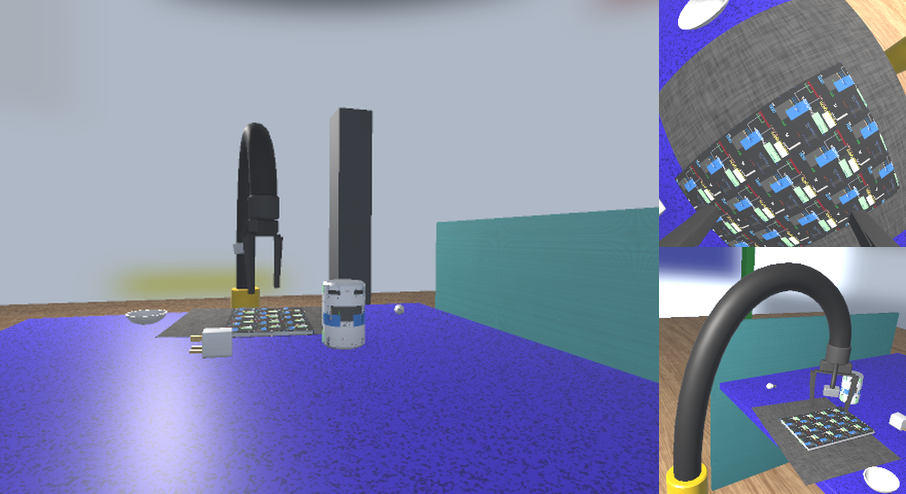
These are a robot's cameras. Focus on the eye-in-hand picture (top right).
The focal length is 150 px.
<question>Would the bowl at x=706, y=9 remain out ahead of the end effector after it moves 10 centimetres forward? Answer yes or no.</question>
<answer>No.</answer>
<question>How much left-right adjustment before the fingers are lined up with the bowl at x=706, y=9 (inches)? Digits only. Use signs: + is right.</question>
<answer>-5</answer>
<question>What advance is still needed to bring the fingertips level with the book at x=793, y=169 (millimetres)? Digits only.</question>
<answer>58</answer>
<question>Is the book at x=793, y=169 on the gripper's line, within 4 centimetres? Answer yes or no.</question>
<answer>Yes.</answer>
